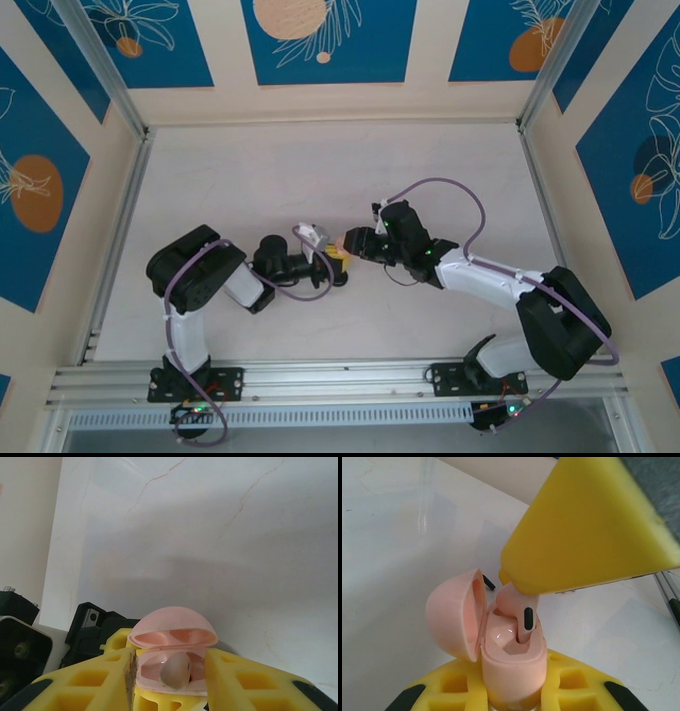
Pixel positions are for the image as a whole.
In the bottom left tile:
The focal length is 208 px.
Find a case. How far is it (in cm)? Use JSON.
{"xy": [172, 626], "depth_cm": 10.0}
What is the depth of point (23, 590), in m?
0.59
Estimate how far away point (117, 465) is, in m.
0.36
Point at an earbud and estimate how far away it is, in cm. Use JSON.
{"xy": [174, 671], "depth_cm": 9.5}
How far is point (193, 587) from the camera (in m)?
0.22
